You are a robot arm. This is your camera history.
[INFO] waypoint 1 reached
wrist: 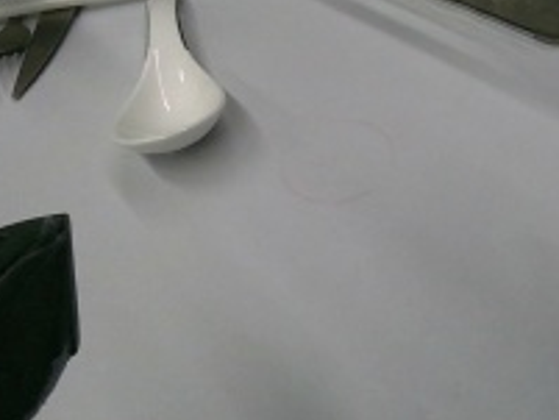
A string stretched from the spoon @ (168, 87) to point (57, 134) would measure 0.053 metres.
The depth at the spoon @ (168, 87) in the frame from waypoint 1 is 0.236 metres.
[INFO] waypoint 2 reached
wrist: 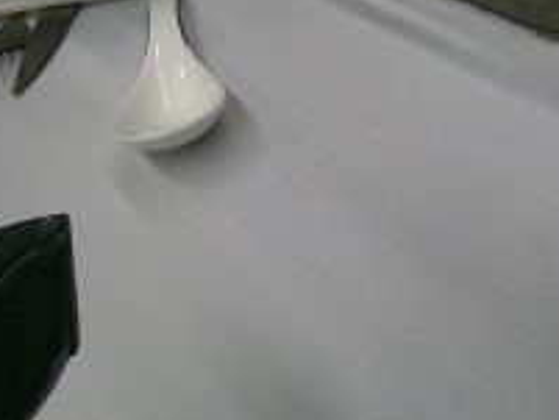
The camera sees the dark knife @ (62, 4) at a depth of 0.314 metres.
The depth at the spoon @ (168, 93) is 0.234 metres.
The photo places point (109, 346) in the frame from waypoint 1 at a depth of 0.180 metres.
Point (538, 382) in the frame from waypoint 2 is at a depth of 0.146 metres.
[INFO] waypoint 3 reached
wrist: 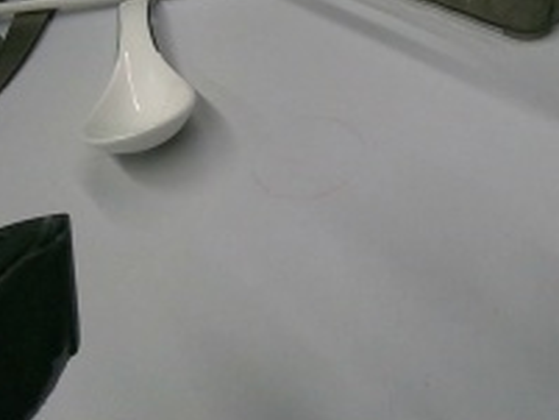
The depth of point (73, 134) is 0.243 metres.
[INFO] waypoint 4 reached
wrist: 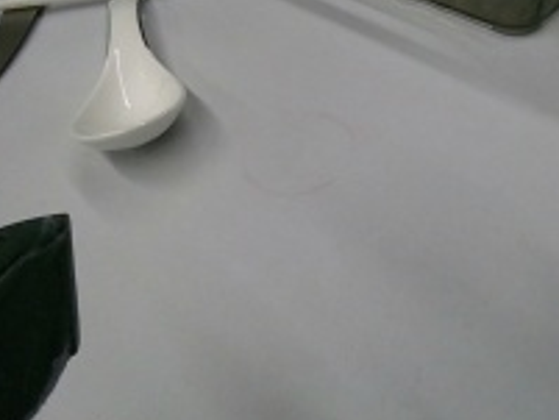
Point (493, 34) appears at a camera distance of 0.227 metres.
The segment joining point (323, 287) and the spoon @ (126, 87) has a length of 0.118 metres.
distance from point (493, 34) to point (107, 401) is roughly 0.185 metres
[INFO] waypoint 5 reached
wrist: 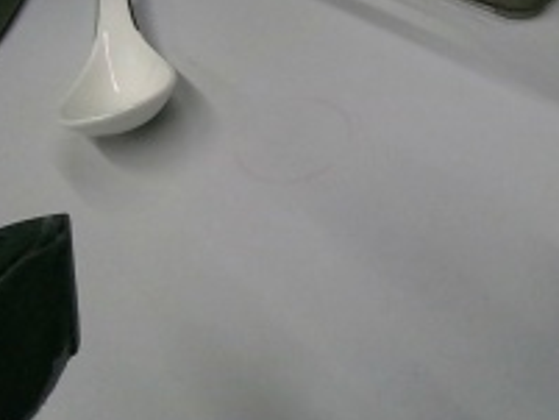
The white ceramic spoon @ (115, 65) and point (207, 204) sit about 0.076 metres from each other.
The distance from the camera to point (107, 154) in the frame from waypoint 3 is 0.231 metres.
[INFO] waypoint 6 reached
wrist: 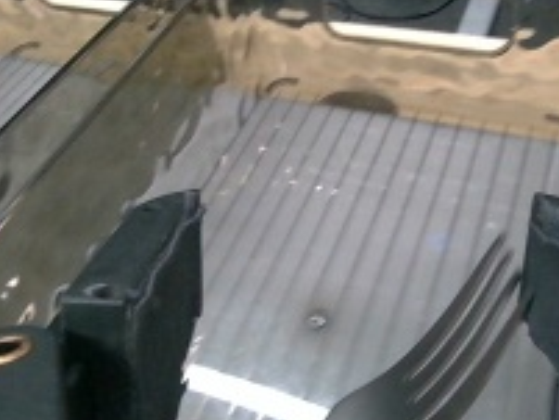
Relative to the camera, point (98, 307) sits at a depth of 0.068 metres.
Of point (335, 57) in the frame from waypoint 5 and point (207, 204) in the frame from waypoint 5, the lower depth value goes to point (207, 204) in the frame from waypoint 5.
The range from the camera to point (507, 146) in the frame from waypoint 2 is 0.194 metres.
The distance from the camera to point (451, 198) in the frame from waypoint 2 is 0.185 metres.
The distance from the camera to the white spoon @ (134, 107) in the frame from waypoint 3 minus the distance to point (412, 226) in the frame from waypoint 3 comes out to 0.053 metres.
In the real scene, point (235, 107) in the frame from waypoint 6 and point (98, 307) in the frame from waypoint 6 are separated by 0.226 metres, point to point.
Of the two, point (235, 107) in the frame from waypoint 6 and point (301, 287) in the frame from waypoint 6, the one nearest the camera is point (301, 287) in the frame from waypoint 6.
